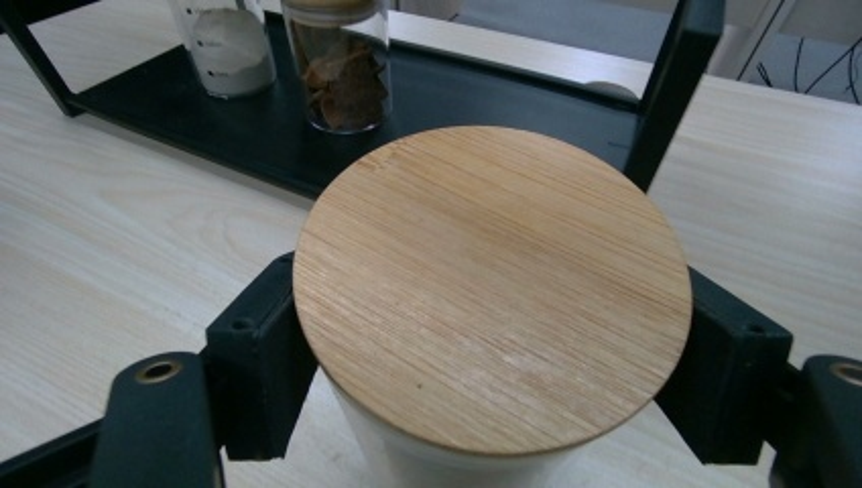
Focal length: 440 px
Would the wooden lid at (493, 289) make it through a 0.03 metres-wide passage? nope
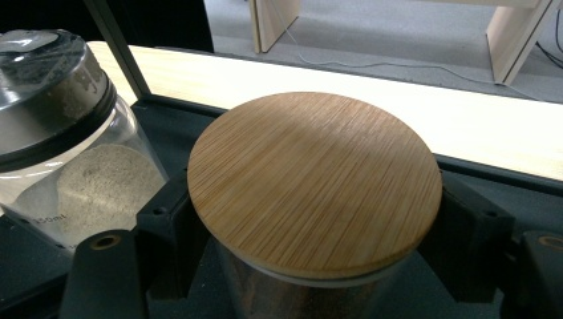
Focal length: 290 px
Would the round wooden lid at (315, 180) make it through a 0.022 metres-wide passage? nope
